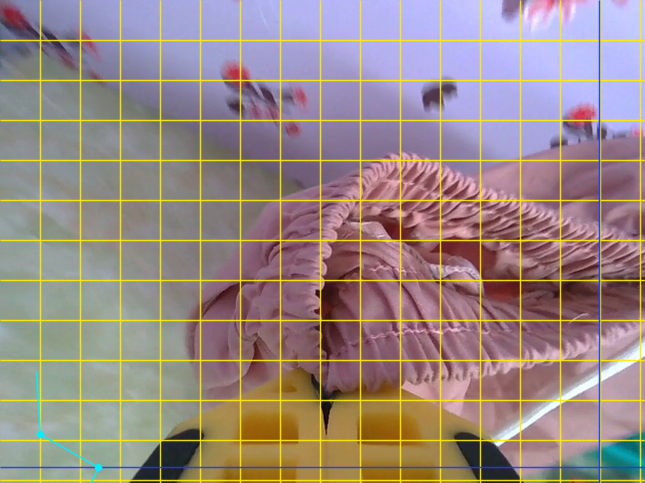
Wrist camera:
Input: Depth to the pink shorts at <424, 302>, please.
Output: 91 mm
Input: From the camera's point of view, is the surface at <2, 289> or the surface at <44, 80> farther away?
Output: the surface at <44, 80>
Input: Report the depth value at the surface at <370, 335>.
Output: 81 mm
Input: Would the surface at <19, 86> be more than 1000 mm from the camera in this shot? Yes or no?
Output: no
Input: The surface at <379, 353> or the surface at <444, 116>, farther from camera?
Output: the surface at <444, 116>
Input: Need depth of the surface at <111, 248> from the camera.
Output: 383 mm
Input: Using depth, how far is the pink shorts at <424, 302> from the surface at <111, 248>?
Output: 371 mm
